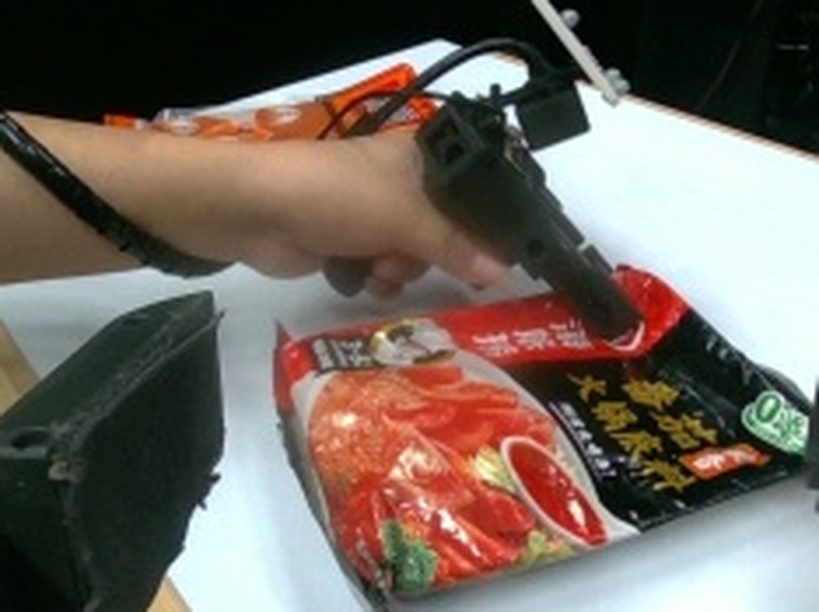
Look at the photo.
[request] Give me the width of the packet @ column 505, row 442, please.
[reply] ~7.7 in.
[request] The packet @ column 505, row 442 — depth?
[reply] ~11.2 in.
